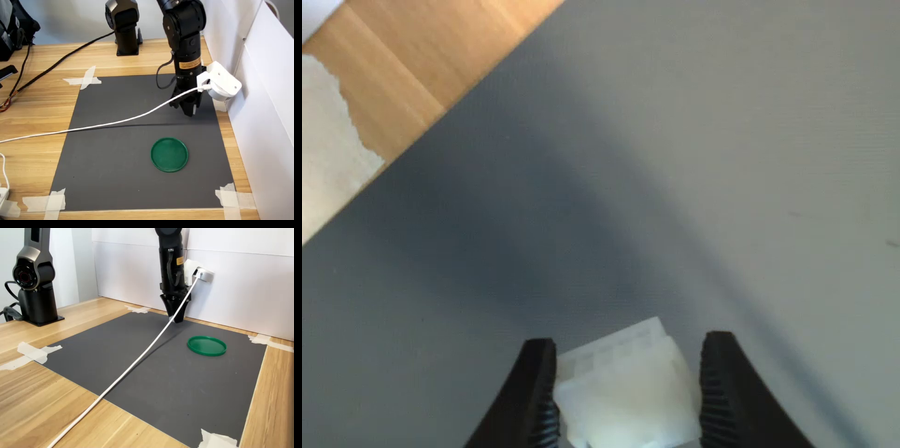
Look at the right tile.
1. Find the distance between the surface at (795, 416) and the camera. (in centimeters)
Around 15.7 cm
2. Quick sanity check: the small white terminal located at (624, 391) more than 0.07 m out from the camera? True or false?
True
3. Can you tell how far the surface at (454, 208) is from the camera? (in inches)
Around 5.4 in
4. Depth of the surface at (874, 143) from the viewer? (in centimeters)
Around 13.3 cm
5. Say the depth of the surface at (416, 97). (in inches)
Around 5.1 in
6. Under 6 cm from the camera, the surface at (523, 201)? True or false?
False
